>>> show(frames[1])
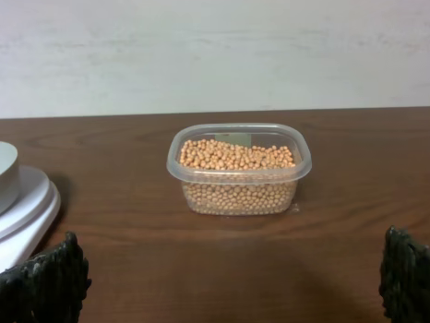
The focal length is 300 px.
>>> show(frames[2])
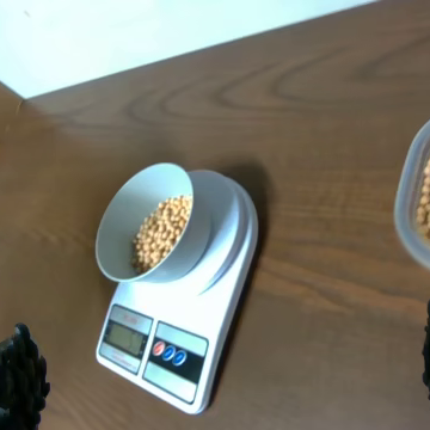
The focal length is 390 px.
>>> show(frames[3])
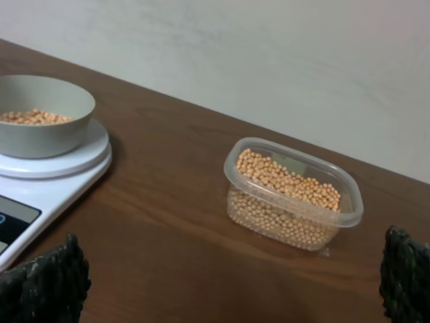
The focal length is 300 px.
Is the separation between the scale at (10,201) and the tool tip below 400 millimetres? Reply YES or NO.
YES.
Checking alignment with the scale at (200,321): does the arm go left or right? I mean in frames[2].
Left.
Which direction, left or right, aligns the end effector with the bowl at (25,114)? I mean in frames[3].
Left.
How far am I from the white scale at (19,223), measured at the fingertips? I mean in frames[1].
297 millimetres.
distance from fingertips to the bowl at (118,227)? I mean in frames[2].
320 millimetres.
